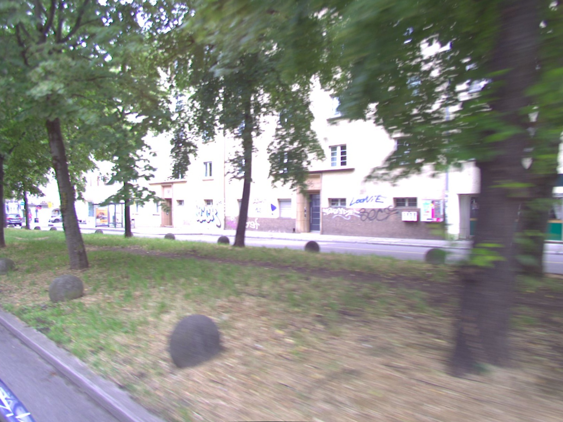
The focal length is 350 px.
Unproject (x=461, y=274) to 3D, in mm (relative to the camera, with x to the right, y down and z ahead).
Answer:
(3234, 1099, 6379)

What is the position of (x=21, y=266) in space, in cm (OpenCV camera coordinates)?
(-655, 136, 870)

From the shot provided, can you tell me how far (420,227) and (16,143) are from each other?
683 inches

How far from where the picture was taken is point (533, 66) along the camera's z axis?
232cm

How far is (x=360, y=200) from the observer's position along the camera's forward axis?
19.6 m

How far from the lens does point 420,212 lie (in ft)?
57.9

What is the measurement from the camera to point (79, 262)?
297 inches

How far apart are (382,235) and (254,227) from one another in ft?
31.3

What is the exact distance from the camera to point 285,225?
75.8 feet

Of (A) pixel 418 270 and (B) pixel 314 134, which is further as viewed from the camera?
(B) pixel 314 134

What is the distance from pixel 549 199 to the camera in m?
6.26

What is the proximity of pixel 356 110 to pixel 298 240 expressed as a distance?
16.5 meters

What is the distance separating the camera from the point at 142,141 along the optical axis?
22.6ft

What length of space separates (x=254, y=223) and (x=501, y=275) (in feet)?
64.7

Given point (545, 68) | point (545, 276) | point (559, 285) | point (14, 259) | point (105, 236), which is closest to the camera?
point (545, 68)

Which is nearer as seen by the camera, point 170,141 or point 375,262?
point 375,262

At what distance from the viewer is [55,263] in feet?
27.2

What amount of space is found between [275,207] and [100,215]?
21.7 meters

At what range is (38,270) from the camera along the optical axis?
7.54m

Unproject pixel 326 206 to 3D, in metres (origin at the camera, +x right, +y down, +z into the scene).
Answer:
(2.68, -0.25, 21.09)

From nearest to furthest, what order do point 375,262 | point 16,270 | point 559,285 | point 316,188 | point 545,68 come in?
1. point 545,68
2. point 559,285
3. point 375,262
4. point 16,270
5. point 316,188

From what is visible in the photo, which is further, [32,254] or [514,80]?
[32,254]

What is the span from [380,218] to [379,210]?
0.41 m
